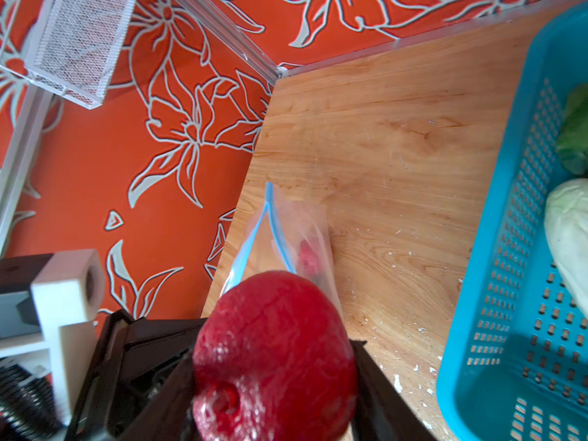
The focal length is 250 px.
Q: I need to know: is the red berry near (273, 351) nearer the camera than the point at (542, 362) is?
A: Yes
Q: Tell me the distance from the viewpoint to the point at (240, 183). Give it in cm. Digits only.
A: 72.8
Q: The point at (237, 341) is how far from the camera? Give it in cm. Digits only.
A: 7.2
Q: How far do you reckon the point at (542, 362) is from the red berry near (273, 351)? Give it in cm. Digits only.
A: 33.1
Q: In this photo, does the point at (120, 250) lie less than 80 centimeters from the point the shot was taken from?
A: Yes
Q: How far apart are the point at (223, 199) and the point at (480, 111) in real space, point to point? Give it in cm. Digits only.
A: 58.2
